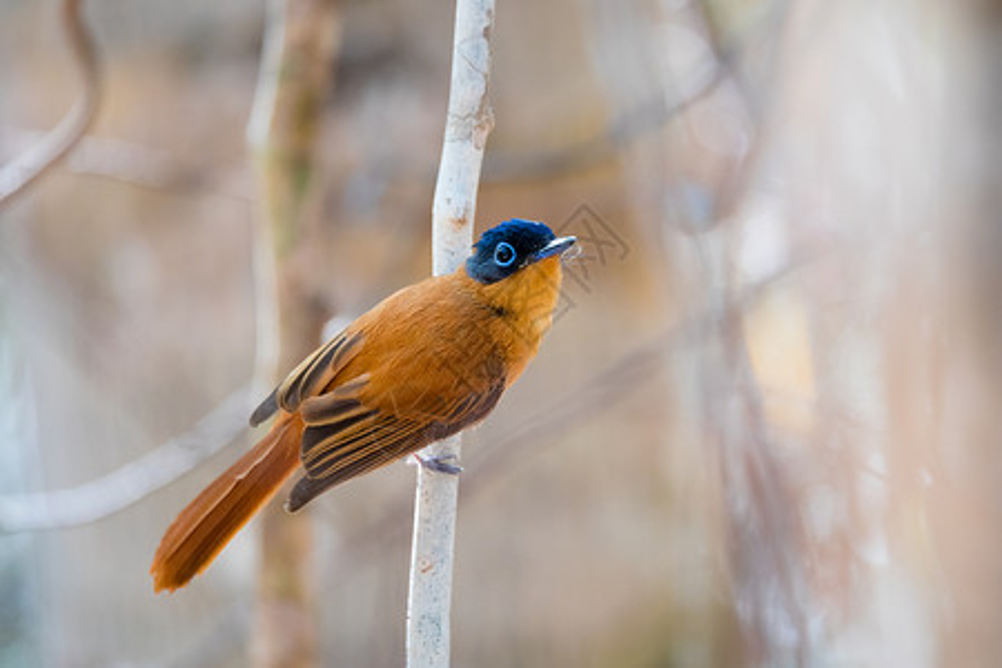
In the real world, how wide is the bird at pixel 386,388? Measure in m. Return JSON.
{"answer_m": 0.051}
Depth of the bird at pixel 386,388 from the viewer? Measure in m. Return JSON.
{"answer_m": 0.503}
